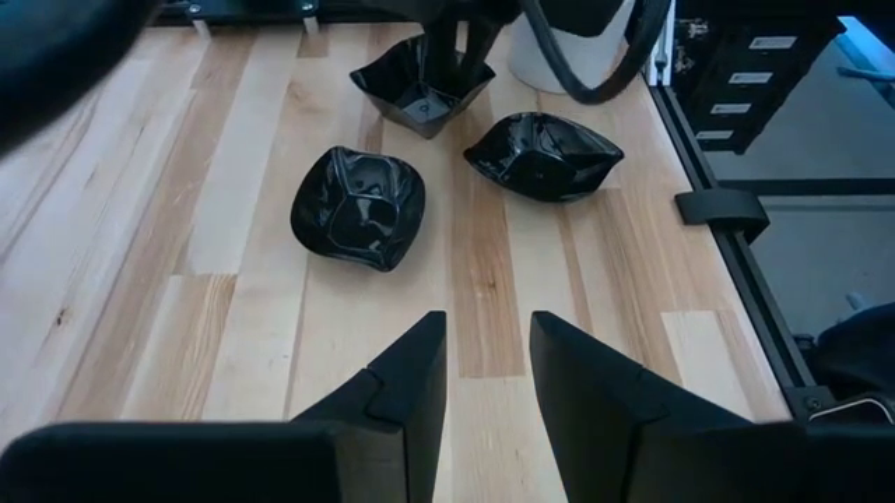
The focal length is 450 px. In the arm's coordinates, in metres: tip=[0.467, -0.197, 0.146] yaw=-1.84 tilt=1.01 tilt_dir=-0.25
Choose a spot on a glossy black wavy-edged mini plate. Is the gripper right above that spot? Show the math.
Glossy black wavy-edged mini plate: at (358, 207)
Where the gripper would land: (481, 475)
Gap right in the picture ~ -0.074 m
Gap up in the picture ~ 0.155 m
Picture right, in the arm's axes = (cos(yaw), sin(yaw)) = (cos(-1.84), sin(-1.84)) = (-0.266, -0.964)
Picture up, in the arm's axes = (-sin(yaw), cos(yaw)) = (0.964, -0.266)
Move = gap right * picture right + gap up * picture up = -0.074 * (-0.266, -0.964) + 0.155 * (0.964, -0.266) = (0.169, 0.030) m
Goal = tip + move = (0.467, -0.197) + (0.169, 0.030) = (0.636, -0.167) m
Distance to move = sqrt(0.169**2 + 0.030**2) = 0.172 m
Lined up (within 0.02 m)? 0.172 >= 0.02, so no
